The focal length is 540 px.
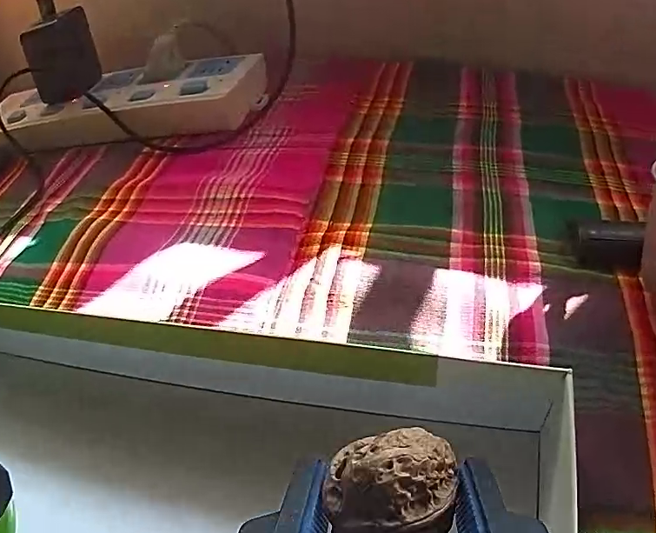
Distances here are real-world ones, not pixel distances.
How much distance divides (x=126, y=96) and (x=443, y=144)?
0.217m

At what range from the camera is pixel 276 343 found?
155mm

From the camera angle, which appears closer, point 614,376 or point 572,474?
point 572,474

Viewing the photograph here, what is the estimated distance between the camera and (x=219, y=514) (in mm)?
150

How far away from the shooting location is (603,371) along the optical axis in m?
0.174

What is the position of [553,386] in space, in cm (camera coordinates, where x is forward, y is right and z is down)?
(13.9, 6.4, 3.3)

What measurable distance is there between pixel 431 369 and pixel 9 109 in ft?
1.379

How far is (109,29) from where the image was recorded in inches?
16.86

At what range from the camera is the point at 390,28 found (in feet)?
1.250

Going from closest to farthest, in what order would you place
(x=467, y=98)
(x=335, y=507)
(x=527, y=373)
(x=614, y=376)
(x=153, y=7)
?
(x=335, y=507) < (x=527, y=373) < (x=614, y=376) < (x=467, y=98) < (x=153, y=7)

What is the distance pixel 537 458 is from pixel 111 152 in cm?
31.4

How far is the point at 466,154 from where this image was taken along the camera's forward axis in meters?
0.287

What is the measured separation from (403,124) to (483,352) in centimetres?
17.6

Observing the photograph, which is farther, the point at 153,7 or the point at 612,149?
the point at 153,7

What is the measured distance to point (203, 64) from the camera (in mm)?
361

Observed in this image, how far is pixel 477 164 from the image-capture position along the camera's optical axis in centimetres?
27.8

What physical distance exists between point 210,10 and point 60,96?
138 millimetres

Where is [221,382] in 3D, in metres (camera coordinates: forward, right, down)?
(0.176, -0.036, 0.038)

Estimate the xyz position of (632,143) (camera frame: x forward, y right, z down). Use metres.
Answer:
(0.290, 0.187, -0.084)

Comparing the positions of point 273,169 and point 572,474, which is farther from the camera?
point 273,169

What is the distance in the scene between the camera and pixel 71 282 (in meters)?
0.240

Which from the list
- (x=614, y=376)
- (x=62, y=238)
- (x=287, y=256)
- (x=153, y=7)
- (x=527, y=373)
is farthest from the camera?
(x=153, y=7)

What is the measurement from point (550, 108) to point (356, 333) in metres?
0.228
